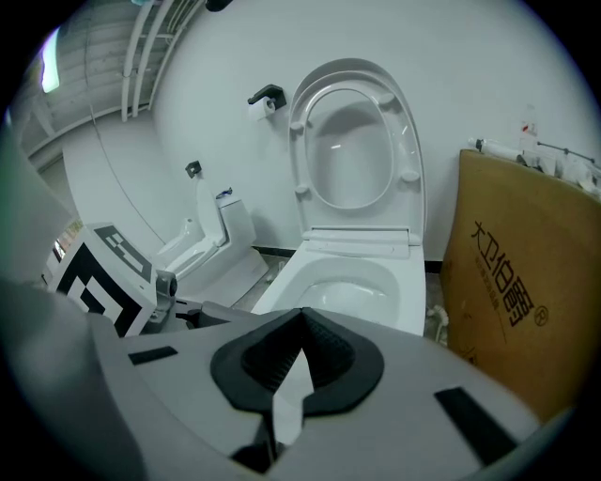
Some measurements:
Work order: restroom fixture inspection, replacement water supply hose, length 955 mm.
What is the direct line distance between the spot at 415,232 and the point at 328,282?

0.302 m

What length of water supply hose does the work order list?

955 mm

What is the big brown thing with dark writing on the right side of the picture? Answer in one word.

Box

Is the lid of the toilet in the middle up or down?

It is up

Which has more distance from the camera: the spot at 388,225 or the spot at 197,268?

the spot at 197,268

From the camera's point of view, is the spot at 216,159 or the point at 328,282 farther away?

the spot at 216,159

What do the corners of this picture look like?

The corners are dark because the wide, fisheye-style view forms a rounded image.

